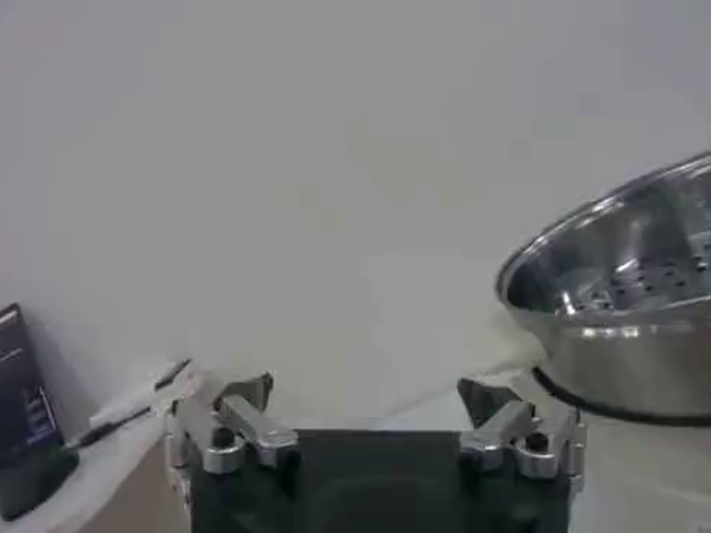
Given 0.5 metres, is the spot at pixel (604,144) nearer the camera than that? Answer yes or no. no
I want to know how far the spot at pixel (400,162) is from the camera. about 0.699 metres
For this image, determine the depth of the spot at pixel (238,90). about 0.706 metres
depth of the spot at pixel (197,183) about 0.741 metres
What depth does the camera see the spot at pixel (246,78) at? about 0.702 metres
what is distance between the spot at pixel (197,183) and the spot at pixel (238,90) about 0.153 metres
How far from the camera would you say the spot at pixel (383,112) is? about 0.687 metres
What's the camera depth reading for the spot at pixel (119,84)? about 0.726 metres
